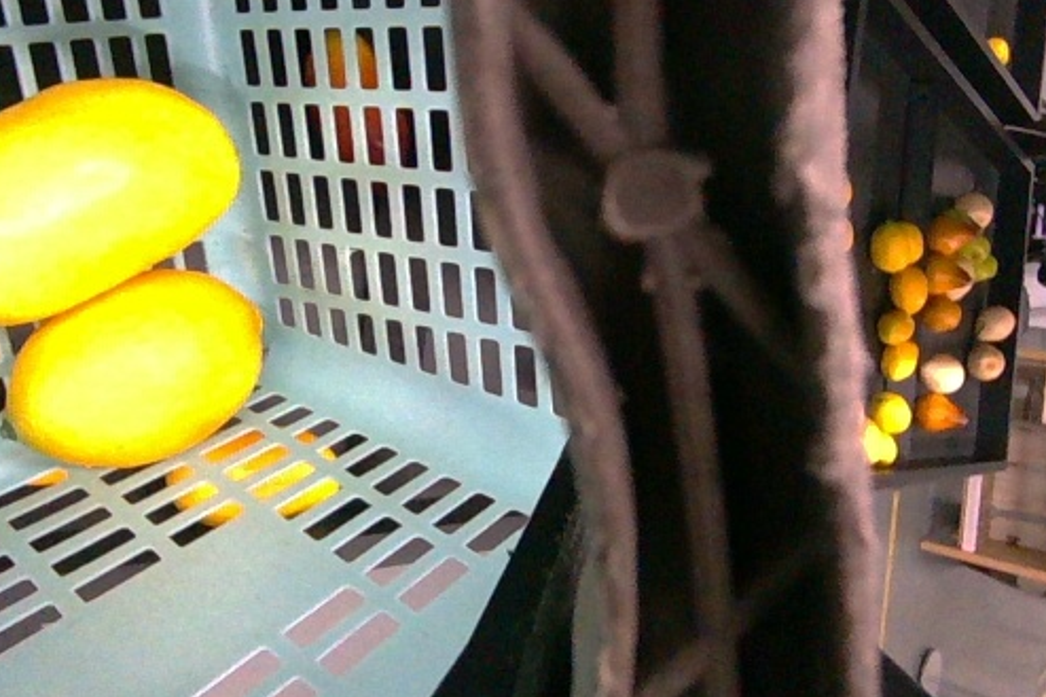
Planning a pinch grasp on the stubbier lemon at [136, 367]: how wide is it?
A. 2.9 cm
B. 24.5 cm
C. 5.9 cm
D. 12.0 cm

C

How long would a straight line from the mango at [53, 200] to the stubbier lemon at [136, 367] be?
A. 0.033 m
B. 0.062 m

B

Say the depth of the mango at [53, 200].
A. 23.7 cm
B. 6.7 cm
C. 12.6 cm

A

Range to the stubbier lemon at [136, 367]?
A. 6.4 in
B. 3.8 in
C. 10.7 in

C

